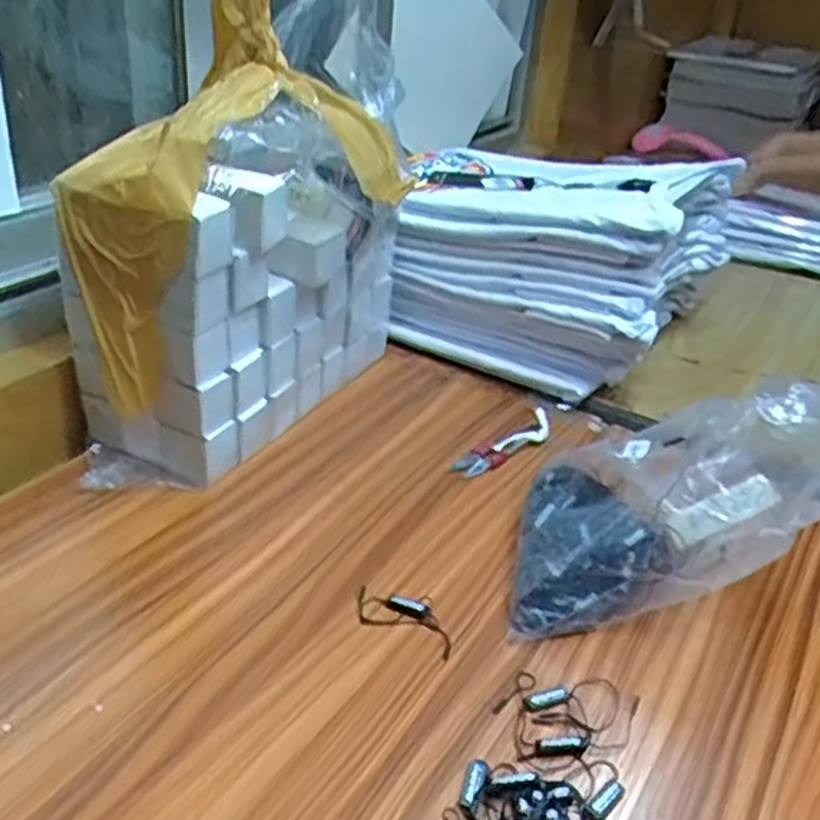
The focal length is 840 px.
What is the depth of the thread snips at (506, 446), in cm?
72.5
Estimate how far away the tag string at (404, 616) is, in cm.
54.5
